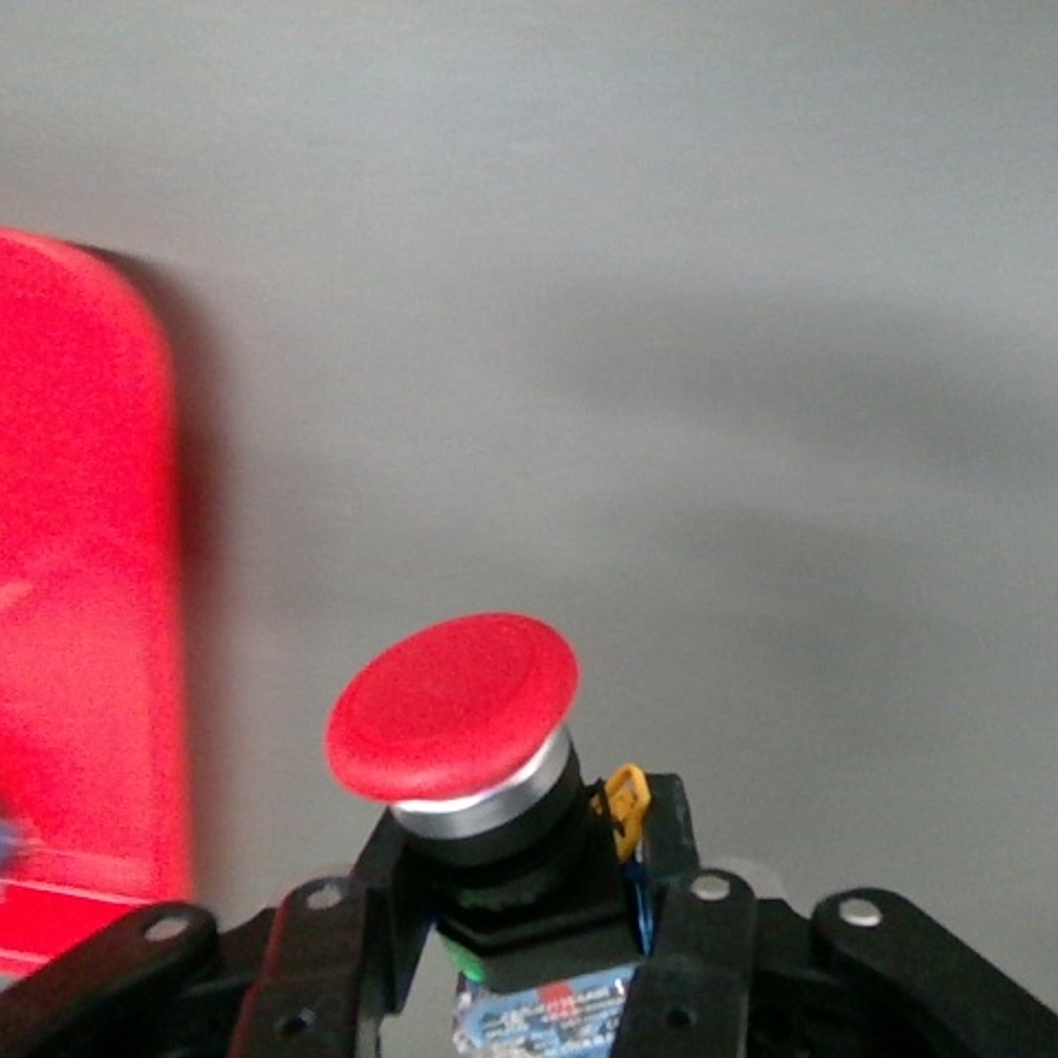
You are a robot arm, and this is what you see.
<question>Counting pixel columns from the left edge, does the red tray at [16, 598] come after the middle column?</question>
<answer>No</answer>
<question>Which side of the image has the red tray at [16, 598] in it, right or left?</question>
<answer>Left</answer>
